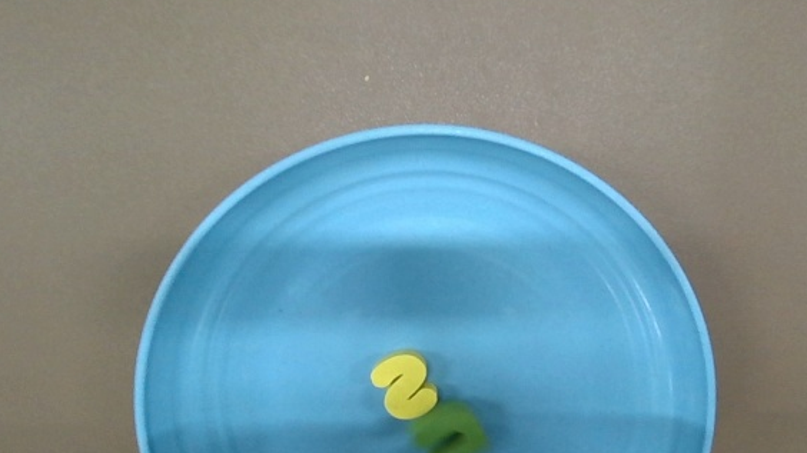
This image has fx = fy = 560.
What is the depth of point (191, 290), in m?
0.184
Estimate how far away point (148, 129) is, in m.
0.192
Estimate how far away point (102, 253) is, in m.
0.199
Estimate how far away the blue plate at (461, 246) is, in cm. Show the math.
True span ≈ 19.2 cm
Edge pixels: (136, 372), (713, 372)
Span in pixels = 713 - 136 = 577 px
Depth = focal length * true span / span in pixels = 560 * 19.2 / 577 = 18.6 cm
